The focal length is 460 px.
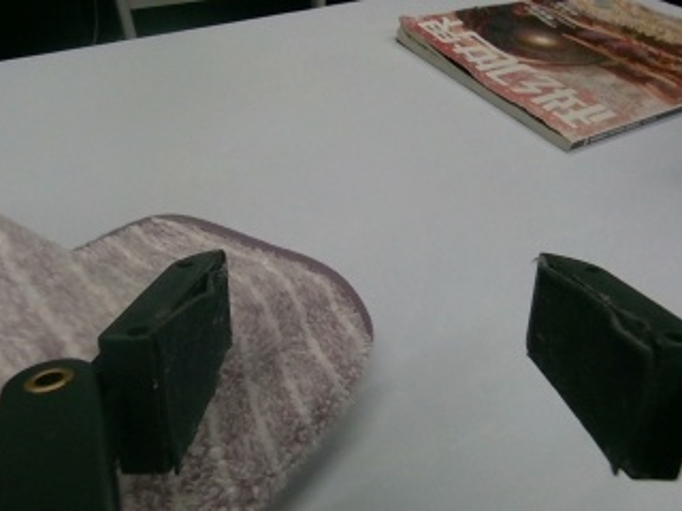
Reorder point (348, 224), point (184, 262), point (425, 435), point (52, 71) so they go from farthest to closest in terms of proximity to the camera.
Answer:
point (52, 71), point (348, 224), point (425, 435), point (184, 262)

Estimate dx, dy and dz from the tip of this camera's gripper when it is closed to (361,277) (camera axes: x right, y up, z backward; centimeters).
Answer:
(0.1, -0.2, -8.8)

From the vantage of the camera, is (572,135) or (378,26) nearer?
(572,135)

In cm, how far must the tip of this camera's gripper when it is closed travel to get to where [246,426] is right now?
5.1

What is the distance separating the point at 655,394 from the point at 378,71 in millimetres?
324

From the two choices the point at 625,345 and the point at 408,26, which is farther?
the point at 408,26

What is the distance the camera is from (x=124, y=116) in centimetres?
28.9

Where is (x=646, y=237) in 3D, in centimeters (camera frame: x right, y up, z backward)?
(15.1, 0.9, -22.8)

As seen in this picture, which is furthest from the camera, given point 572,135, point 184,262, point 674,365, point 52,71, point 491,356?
point 52,71

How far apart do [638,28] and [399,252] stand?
0.37m

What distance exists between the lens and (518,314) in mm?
191

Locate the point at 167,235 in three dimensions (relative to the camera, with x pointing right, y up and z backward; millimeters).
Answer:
(-67, 8, -177)

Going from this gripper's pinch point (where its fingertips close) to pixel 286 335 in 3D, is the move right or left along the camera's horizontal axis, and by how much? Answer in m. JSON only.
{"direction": "left", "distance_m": 0.025}

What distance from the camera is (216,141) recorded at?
0.27 meters

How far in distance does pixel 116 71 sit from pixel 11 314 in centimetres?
27.8

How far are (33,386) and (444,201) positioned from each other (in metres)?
0.21

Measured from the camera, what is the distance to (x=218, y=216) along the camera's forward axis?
0.23 metres

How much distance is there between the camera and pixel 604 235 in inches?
9.00

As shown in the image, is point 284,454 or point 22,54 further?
point 22,54

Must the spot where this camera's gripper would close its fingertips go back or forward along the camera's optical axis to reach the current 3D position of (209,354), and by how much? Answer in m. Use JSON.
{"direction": "back", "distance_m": 0.028}

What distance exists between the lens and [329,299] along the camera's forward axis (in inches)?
6.20

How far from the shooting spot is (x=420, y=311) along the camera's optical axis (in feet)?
0.62

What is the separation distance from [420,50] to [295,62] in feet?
0.33

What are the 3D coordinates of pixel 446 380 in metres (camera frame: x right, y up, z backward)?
(0.038, -0.045, -0.168)

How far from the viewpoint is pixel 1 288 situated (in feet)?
0.37

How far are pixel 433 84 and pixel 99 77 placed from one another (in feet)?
0.79

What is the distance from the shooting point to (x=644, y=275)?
0.687 ft
